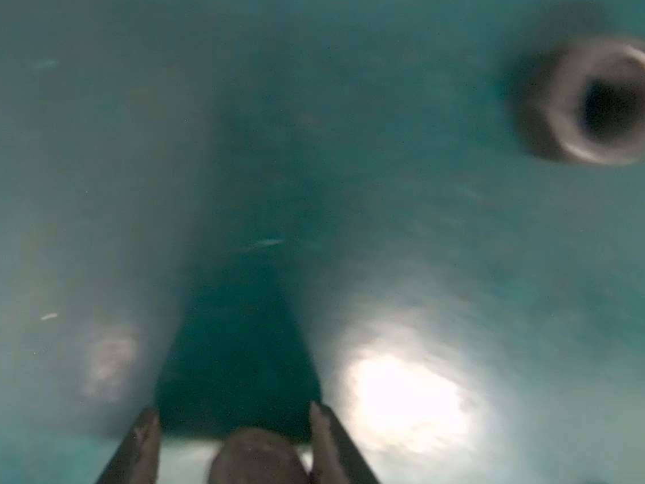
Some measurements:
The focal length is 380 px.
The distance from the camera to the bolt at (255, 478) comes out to 9 centimetres.
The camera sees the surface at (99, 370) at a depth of 9 centimetres.
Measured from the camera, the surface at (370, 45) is 8 centimetres away.
